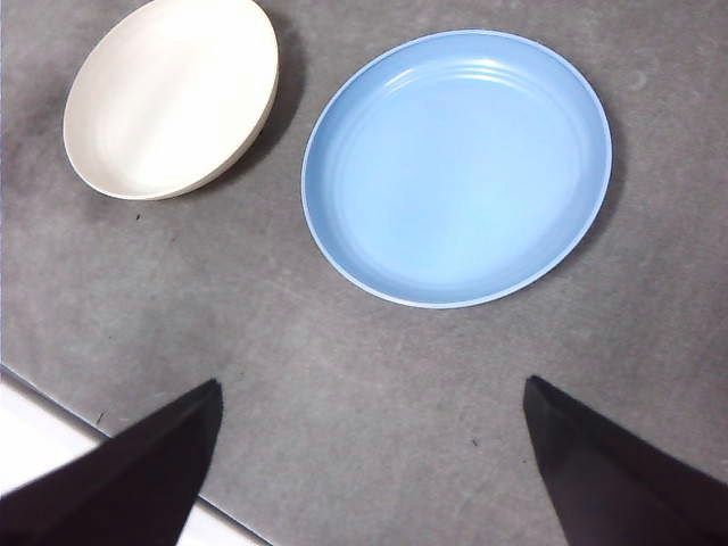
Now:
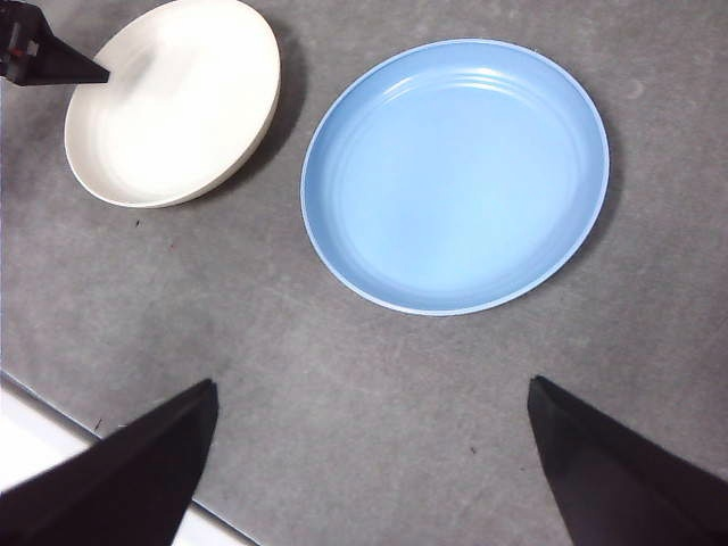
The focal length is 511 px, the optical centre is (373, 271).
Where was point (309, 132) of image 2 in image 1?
[310, 124]
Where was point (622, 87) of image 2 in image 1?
[625, 78]
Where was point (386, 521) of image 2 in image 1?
[387, 513]
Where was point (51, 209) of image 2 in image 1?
[51, 203]
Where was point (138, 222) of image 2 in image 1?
[138, 216]
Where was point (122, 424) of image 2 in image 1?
[123, 418]
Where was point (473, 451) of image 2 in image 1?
[475, 443]
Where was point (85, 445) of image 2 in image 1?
[90, 441]
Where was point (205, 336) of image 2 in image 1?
[206, 329]
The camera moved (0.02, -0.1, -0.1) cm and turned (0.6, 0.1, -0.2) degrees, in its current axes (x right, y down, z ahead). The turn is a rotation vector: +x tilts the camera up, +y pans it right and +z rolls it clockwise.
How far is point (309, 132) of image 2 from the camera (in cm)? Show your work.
Same point in image 1: (310, 124)
Lens distortion: small
With the camera's turn undone = (310, 124) rotated by (-0.6, -0.1, 0.2) degrees = (310, 130)
Disparity in y = 130 - 132 = -2 px, too small to triangulate
Depth: about 40.7 cm
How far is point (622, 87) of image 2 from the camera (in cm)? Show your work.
Same point in image 1: (625, 78)
Lens distortion: small
With the camera's turn undone = (625, 78) rotated by (-0.6, -0.1, 0.2) degrees = (624, 85)
Disparity in x = 624 - 622 = 2 px, too small to triangulate
Depth: about 35.1 cm
